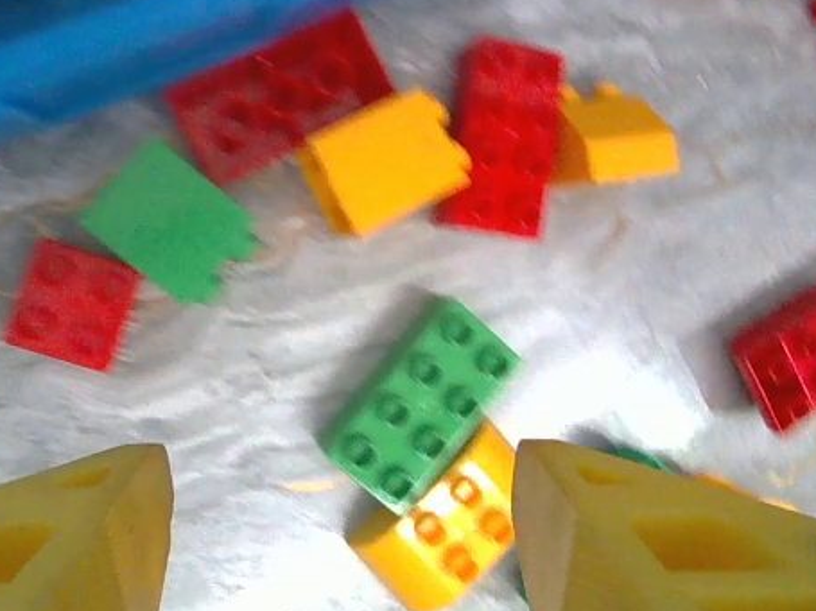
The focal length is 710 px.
- Starting at the yellow-orange studded brick located at x=436, y=549 and applying the offset to the square red brick located at x=282, y=108 twice, on which side of the square red brick located at x=282, y=108 do you land, right or left? Answer in JSON.
- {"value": "left"}
- Suppose a hand passes sideways just in front of the lens, blocking the flat-faced green block located at x=167, y=219 later than the long red studded brick located at x=499, y=126. From which side, left or right, did it enter? Answer in JSON.
- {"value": "right"}
- If I put my fingers on the right side of the square red brick located at x=282, y=108, from the camera's view, are they between the square red brick located at x=282, y=108 and the long red studded brick located at x=499, y=126? Answer in JSON.
- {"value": "yes"}
- Sorting the flat-faced green block located at x=167, y=219 and the yellow-orange studded brick located at x=436, y=549 by pixel row counted from the top, largest first, which ends up first in the list: the flat-faced green block located at x=167, y=219 or the yellow-orange studded brick located at x=436, y=549? Answer in JSON.
- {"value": "the yellow-orange studded brick"}
- If you crop this photo from the top edge downward, is the square red brick located at x=282, y=108 the last of the two to be cut away, compared with the yellow-orange studded brick located at x=436, y=549? Answer in JSON.
- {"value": "no"}
- Does the flat-faced green block located at x=167, y=219 sit sideways between the smooth-sided yellow-orange block located at x=377, y=160 and the image's left edge? Answer in JSON.
- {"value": "yes"}
